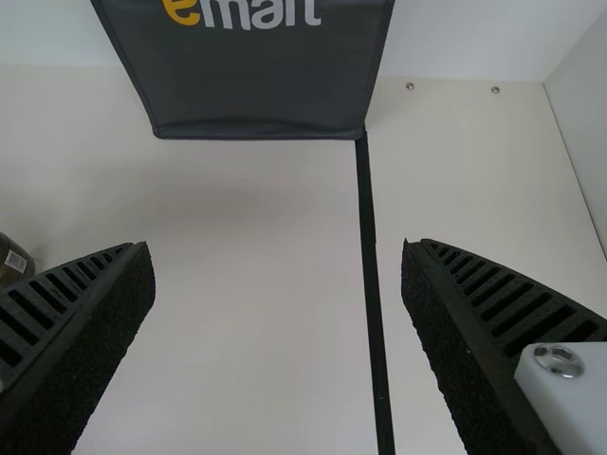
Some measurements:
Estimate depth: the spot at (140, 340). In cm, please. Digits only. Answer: 40.8
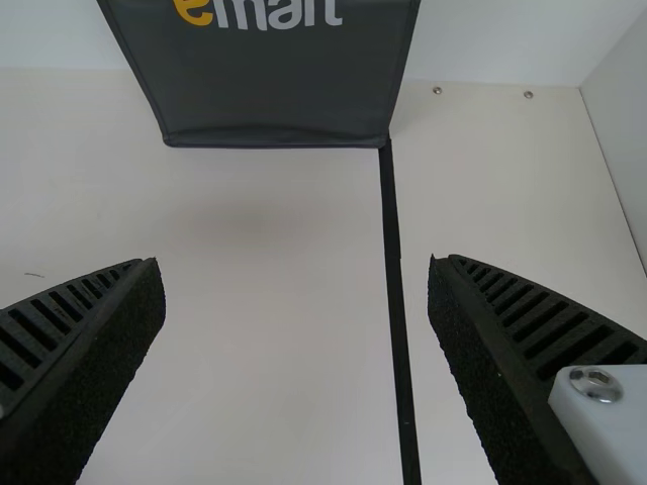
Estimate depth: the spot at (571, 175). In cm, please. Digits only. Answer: 53.9
